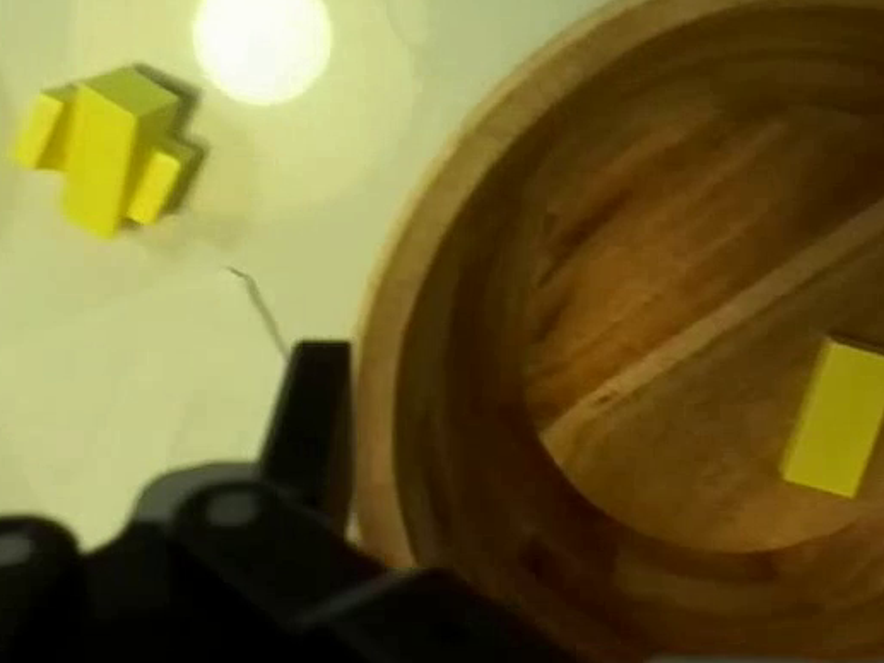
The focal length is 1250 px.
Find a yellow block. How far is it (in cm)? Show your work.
Location: (854, 375)
Edges: (817, 488), (863, 349)
Size in pixels = sqrt((863 - 817)^2 + (488 - 349)^2) = 146 px
True size ≈ 5.9 cm
Depth = focal length * true size / size in pixels = 1250 * 5.9 / 146 = 50.5 cm
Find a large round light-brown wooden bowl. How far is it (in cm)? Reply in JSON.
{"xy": [876, 144], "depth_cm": 48.1}
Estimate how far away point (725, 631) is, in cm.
49.7
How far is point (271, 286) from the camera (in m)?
0.523
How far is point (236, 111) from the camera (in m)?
0.508
